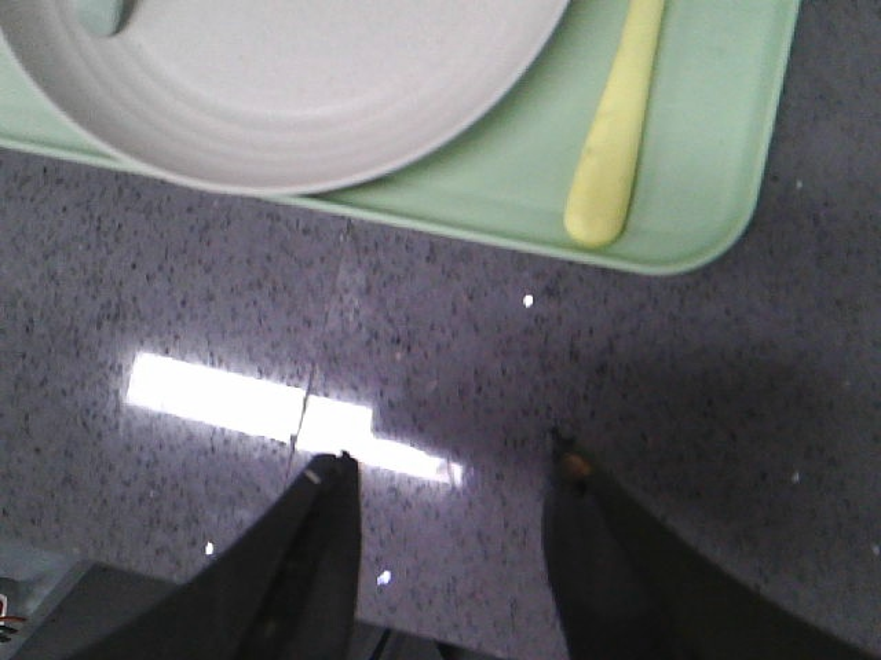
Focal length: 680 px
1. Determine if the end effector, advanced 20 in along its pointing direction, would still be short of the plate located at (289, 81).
no
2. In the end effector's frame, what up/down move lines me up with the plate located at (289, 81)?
up by 2.5 in
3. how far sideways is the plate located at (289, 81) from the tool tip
left by 2.4 in
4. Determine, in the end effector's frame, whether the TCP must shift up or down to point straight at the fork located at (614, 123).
up
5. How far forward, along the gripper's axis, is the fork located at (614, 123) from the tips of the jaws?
6.4 in
